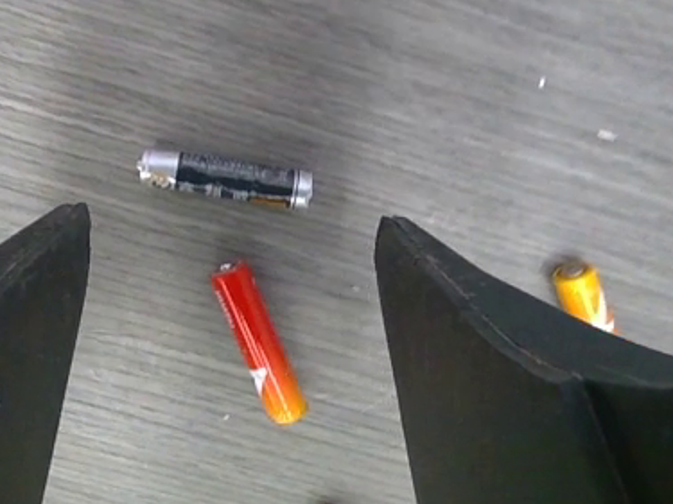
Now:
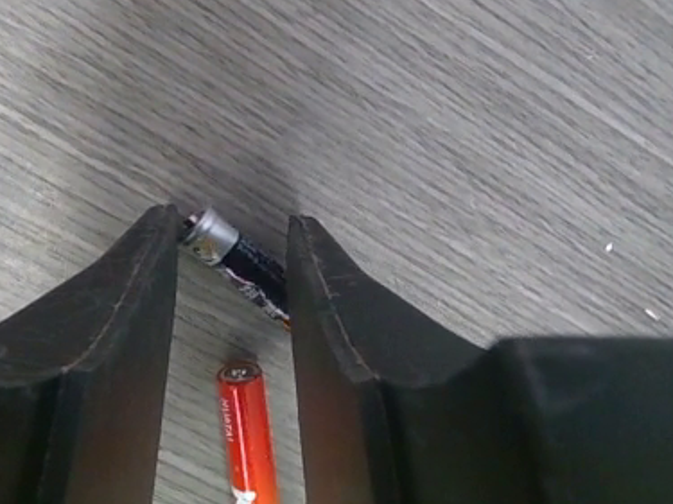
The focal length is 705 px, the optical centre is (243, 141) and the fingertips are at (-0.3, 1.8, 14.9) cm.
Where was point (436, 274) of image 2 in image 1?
[381, 144]
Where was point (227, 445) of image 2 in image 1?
[235, 335]
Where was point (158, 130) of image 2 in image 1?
[107, 79]
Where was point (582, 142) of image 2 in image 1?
out of view
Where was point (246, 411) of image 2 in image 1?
[241, 300]
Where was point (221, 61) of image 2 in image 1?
[142, 9]
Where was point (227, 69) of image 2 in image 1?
[148, 14]
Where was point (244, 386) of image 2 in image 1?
[234, 277]
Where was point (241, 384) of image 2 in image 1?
[229, 276]
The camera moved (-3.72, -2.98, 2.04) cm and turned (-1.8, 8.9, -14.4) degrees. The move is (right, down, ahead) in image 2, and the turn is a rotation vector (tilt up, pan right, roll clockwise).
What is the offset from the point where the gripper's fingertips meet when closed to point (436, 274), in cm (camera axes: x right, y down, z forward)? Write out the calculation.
Same point in image 1: (381, 144)
Lens distortion: small
Corrected for the turn = (381, 144) rotated by (1.8, -8.9, 14.4) degrees = (269, 142)
Shift in x = 269 − 436 = -167 px
Pixels from centre = 269 − 243 = 26 px
Depth = (focal length × move right − pixels from centre × move ahead) ÷ shift = (705 × (-3.72) − 26 × 2.04) ÷ (-167) = (-2622.6 − 53.04) ÷ (-167) = -2675.64 ÷ (-167) = 16.0 cm
Right of the camera = (x − centre x) × depth ÷ focal length = (436 − 243) × 16.0 ÷ 705 = 4.4 cm
Down from the camera = (y − centre y) × depth ÷ focal length = (274 − 141) × 16.0 ÷ 705 = 3.0 cm
From the fingertips = (right, down, depth) − fingertips = (4.4, 3.0, 16.0) − (-0.3, 1.8, 14.9) = (4.7, 1.2, 1.1) cm
Between the fingers? maybe
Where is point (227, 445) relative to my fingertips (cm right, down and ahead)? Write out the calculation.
Same point in image 1: (235, 335)
Lens distortion: small
Corrected for the turn = (235, 335) rotated by (1.8, -8.9, 14.4) degrees = (80, 293)
Shift in y = 293 − 445 = -152 px
Pixels from centre = 293 − 141 = 152 px
Depth = (focal length × move down − pixels from centre × move ahead) ÷ shift = (705 × (-2.98) − 152 × 2.04) ÷ (-152) = (-2100.9 − 310.08) ÷ (-152) = -2410.98 ÷ (-152) = 15.9 cm
Right of the camera = (x − centre x) × depth ÷ focal length = (227 − 243) × 15.9 ÷ 705 = -0.4 cm
Down from the camera = (y − centre y) × depth ÷ focal length = (445 − 141) × 15.9 ÷ 705 = 6.9 cm
From the fingertips = (right, down, depth) − fingertips = (-0.4, 6.9, 15.9) − (-0.3, 1.8, 14.9) = (-0.1, 5.1, 1.0) cm
Between the fingers? no
